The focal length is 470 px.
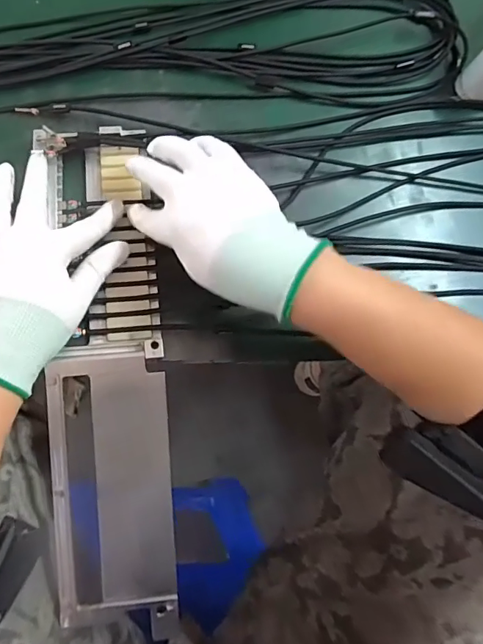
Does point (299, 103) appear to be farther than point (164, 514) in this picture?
Yes

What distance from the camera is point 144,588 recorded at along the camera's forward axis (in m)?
0.397

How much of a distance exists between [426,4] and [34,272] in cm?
48.6

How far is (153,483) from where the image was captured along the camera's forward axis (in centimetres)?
37.8

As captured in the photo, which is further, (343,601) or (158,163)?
(343,601)

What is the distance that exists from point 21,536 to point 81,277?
166 millimetres

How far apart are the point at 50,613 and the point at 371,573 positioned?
242mm

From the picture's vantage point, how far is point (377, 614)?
1.379 feet

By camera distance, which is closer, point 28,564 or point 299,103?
point 28,564

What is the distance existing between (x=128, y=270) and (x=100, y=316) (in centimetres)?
4.3

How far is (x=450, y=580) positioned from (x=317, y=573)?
9.6cm

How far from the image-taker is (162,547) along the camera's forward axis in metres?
0.392

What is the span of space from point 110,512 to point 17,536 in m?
0.084

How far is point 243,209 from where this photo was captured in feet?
1.052

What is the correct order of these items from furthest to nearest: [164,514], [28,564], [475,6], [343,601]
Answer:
[475,6]
[343,601]
[164,514]
[28,564]

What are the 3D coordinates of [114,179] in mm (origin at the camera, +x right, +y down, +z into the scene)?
(-111, -125, 384)

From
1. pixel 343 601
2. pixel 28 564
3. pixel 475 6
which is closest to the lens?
pixel 28 564

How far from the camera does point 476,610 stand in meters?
0.412

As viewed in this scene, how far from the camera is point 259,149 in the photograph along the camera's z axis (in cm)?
41.6

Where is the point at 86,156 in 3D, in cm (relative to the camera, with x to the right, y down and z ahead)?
(-13.7, -14.8, 38.3)

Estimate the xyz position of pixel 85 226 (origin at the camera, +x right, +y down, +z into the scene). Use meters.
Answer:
(-0.122, -0.075, 0.345)

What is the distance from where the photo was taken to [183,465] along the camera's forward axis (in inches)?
47.01

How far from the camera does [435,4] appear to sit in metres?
0.481
